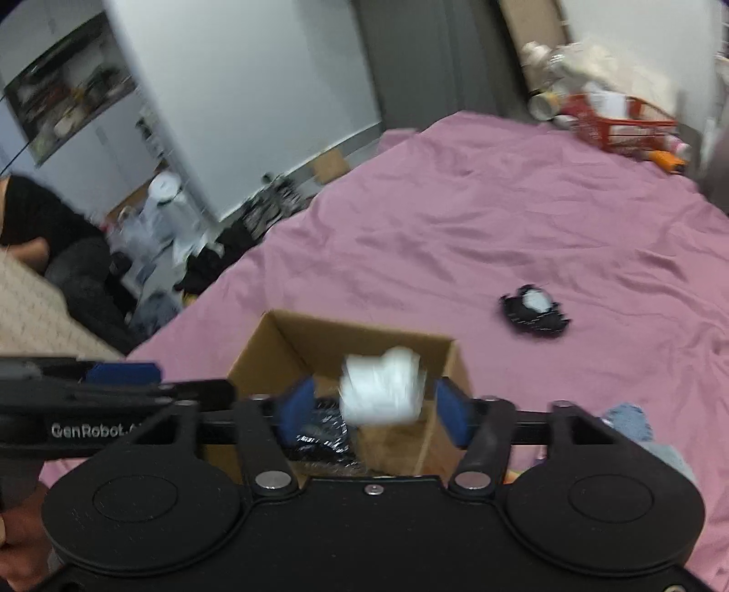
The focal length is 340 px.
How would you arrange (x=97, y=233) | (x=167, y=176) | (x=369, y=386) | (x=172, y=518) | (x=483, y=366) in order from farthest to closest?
(x=167, y=176)
(x=97, y=233)
(x=483, y=366)
(x=369, y=386)
(x=172, y=518)

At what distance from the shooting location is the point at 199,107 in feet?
3.222

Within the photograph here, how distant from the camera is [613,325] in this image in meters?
0.261

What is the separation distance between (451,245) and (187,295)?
890mm

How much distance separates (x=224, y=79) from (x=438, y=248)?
115.8 centimetres

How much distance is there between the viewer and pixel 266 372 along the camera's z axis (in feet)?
0.864

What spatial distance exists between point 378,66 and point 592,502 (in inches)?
65.53

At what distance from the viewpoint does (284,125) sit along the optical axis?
4.112ft

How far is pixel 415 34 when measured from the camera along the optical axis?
3.348 feet

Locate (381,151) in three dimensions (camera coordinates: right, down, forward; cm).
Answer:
(1.2, -24.5, 52.6)

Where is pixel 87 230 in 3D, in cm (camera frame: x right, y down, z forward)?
(-100.6, -24.3, 85.8)

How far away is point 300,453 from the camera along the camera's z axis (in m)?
0.228

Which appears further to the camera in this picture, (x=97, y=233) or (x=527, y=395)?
(x=97, y=233)

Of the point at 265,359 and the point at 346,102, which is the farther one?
the point at 346,102

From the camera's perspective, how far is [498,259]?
1.127ft

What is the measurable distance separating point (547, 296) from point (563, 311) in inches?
0.86

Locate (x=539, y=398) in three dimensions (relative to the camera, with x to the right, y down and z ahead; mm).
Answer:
(134, 80, 244)

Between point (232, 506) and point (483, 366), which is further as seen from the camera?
point (483, 366)

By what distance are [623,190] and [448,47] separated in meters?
0.986

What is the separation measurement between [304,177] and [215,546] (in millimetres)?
1505

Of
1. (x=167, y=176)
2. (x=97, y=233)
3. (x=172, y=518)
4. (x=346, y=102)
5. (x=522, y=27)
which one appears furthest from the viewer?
(x=346, y=102)

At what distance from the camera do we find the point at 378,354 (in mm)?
242

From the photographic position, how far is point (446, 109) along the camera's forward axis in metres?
1.210
